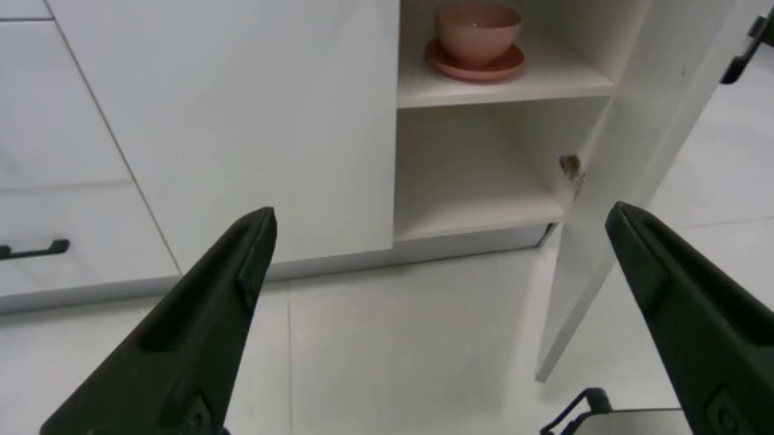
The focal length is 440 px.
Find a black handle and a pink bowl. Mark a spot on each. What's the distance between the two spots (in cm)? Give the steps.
Black handle: pixel (50, 249), depth ≈ 61.8 cm
Pink bowl: pixel (478, 38), depth ≈ 62.9 cm
Gap in the image plane ≈ 68.7 cm
Depth gap = 62.9 − 61.8 = 1.1 cm
Total distance = √(gap in the image plane² + depth gap²) = √(68.7² + 1.1²) = 68.7 cm
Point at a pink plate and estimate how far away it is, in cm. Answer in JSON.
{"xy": [509, 64], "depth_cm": 66.6}
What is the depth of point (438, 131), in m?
1.004
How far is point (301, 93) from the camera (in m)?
0.560
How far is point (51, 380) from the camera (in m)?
0.683
